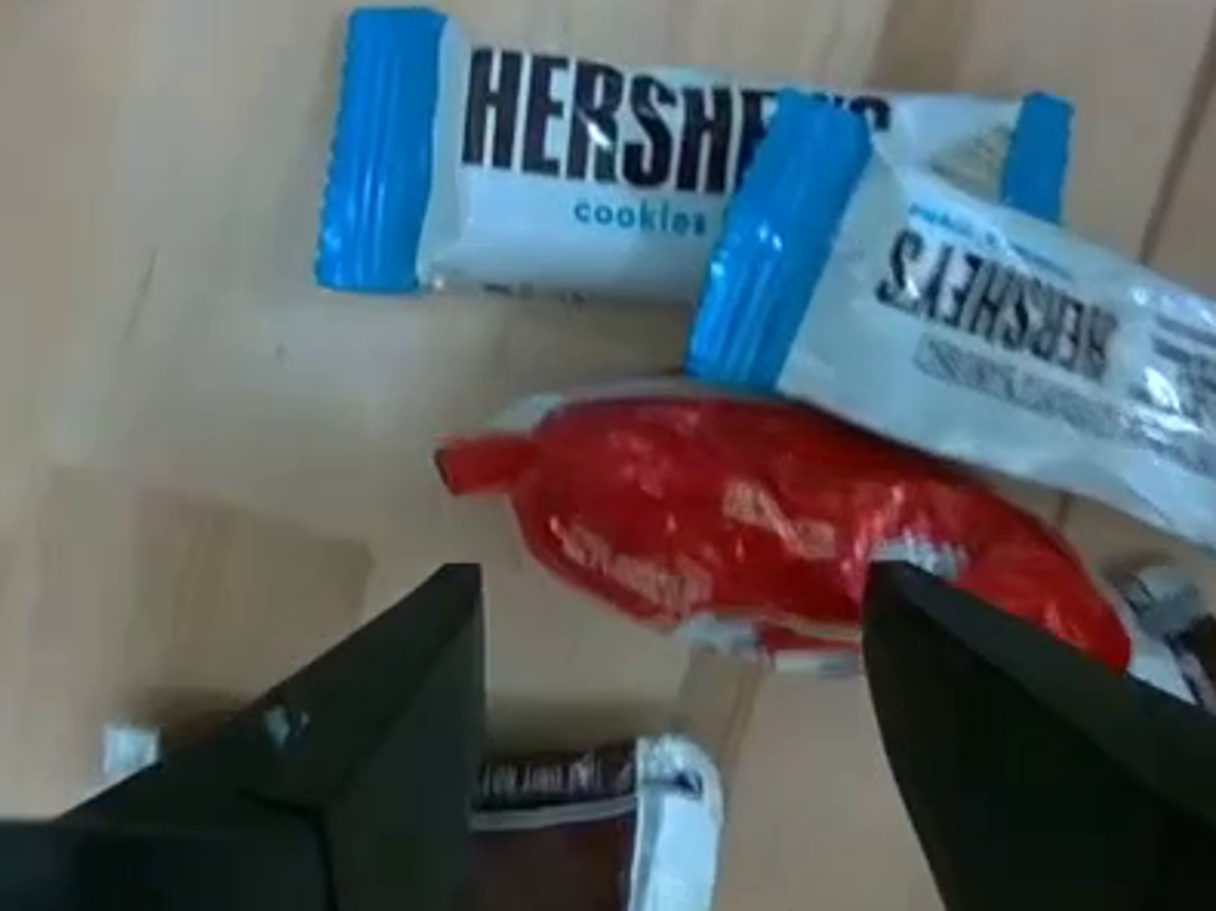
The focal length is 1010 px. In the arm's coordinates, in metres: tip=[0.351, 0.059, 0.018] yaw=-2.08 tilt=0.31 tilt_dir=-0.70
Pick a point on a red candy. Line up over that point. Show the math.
Red candy: at (712, 509)
Spot straight below the gripper: (701, 613)
Offset right in the picture ≈ 0.001 m
Offset up in the picture ≈ 0.012 m
Picture right, in the arm's axes = (cos(yaw), sin(yaw)) = (cos(-2.08), sin(-2.08)) = (-0.487, -0.873)
Picture up, in the arm's axes = (-sin(yaw), cos(yaw)) = (0.873, -0.487)
Move = offset right × picture right + offset up × picture up = 0.001 × (-0.487, -0.873) + 0.012 × (0.873, -0.487) = (0.010, -0.007) m
New position = tip + move = (0.351, 0.059) + (0.010, -0.007) = (0.361, 0.052) m
Distance to move = √(0.010² + (-0.007)²) = 0.012 m
Already lined up (within 0.02 m)? 0.012 < 0.02, so yes
